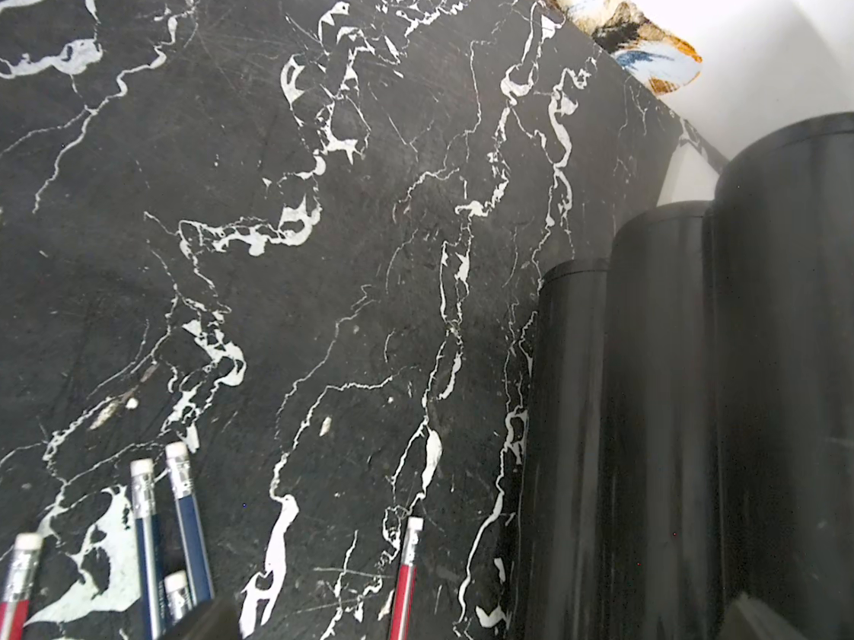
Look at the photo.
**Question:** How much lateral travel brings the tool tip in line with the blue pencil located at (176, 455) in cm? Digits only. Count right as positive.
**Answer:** -11.7

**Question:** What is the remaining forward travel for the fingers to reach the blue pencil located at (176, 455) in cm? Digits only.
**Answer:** 9.4

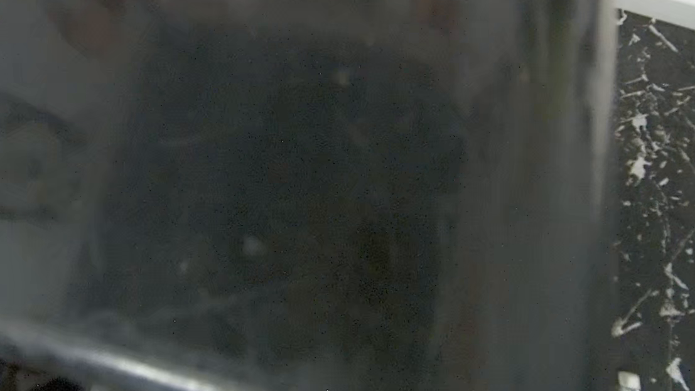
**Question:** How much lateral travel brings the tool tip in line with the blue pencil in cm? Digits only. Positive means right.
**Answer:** 14.5

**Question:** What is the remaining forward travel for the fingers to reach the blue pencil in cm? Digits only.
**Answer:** 5.8

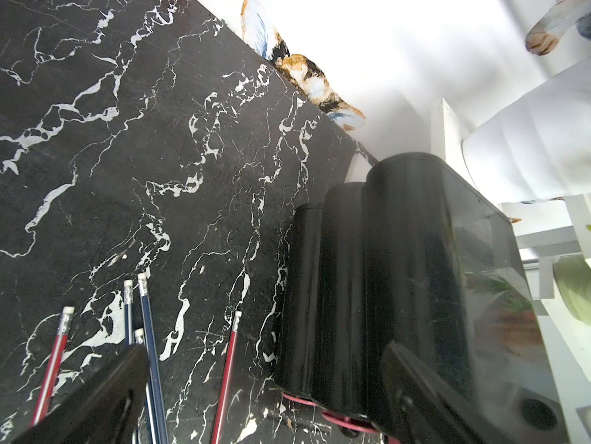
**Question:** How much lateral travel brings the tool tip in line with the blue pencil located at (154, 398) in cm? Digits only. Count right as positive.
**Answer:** -9.4

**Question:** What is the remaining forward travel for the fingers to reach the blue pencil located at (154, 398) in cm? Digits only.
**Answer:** 6.0

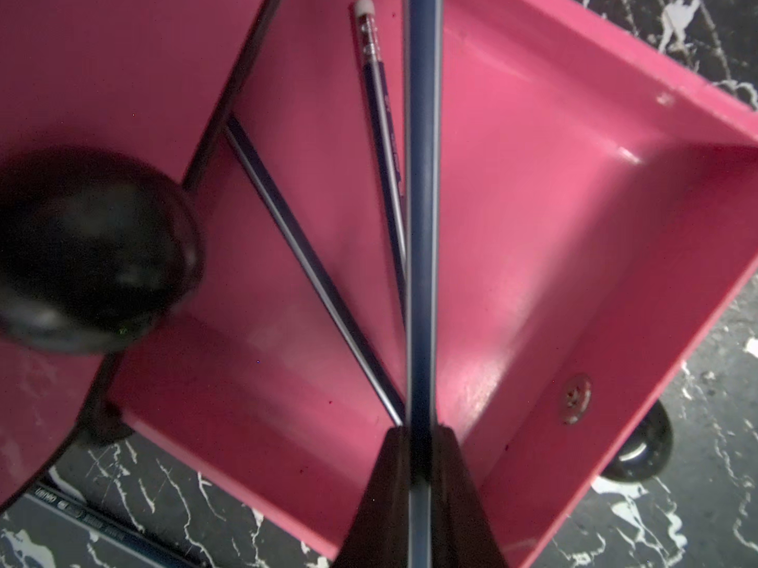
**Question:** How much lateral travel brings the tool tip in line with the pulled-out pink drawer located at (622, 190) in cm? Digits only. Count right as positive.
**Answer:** 6.6

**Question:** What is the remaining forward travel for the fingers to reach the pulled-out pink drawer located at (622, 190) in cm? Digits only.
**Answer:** 4.9

